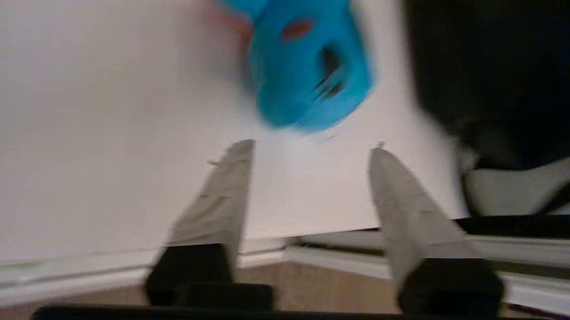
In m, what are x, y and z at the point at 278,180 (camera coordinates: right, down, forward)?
(-0.005, 0.014, 0.242)

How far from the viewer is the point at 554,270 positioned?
32.7cm

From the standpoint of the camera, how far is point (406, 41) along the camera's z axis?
0.411m

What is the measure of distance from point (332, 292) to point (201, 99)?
0.852 meters

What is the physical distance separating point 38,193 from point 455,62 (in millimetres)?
419

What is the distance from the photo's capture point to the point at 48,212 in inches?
6.18

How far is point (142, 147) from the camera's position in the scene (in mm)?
191

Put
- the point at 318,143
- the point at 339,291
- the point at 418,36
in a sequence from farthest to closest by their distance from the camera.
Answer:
the point at 339,291, the point at 418,36, the point at 318,143

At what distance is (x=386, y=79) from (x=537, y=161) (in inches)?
8.37

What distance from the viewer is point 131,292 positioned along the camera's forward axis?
561 millimetres

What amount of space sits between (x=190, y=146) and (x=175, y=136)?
0.039ft

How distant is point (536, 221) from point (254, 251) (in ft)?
1.811

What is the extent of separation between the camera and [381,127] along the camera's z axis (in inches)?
13.22

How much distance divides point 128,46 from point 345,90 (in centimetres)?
15.6

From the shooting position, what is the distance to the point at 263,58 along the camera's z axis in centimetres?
20.2

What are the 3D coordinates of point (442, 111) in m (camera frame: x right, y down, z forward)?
(0.190, -0.063, 0.349)

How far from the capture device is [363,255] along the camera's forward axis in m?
0.563

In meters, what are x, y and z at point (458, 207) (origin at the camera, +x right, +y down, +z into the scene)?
(0.235, 0.059, 0.390)

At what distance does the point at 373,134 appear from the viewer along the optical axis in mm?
324

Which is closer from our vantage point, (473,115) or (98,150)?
(98,150)

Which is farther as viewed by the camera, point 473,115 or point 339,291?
point 339,291

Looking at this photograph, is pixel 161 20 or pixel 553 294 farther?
pixel 553 294

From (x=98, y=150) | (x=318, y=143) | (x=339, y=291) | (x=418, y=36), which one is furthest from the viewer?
(x=339, y=291)
